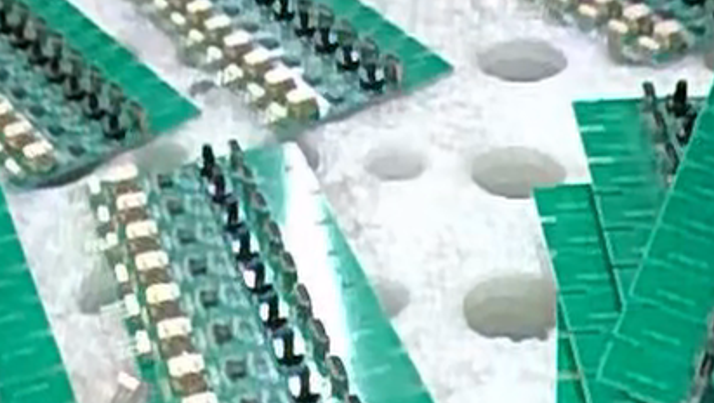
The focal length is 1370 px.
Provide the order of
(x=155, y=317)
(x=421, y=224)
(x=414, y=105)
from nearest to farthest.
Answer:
1. (x=155, y=317)
2. (x=421, y=224)
3. (x=414, y=105)

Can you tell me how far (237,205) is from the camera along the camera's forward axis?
0.375 meters

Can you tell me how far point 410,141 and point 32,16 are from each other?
0.152 metres

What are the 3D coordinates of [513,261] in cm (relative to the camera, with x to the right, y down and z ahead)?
(4.1, 1.6, 35.8)

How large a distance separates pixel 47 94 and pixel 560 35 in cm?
16.7

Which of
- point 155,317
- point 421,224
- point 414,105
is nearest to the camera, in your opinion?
point 155,317

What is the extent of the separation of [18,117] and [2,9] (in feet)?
0.246

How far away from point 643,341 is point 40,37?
0.259m

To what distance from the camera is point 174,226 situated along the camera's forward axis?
1.233 feet

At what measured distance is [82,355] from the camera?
1.107 feet

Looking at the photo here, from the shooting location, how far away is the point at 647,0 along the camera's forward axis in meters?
0.457

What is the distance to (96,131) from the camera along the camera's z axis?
414 millimetres

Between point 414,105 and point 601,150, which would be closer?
point 601,150

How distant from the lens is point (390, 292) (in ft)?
1.154

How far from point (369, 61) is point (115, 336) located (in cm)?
13.7

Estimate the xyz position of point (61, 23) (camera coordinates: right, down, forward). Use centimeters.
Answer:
(-10.3, -6.2, 47.6)

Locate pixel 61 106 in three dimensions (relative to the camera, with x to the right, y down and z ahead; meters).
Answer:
(-0.092, -0.029, 0.425)

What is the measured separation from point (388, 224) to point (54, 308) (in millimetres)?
92

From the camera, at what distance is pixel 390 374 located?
326 mm

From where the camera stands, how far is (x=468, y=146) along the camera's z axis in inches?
15.88

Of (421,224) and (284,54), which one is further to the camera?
(284,54)

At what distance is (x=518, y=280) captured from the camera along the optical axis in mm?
351

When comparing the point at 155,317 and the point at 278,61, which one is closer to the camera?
the point at 155,317
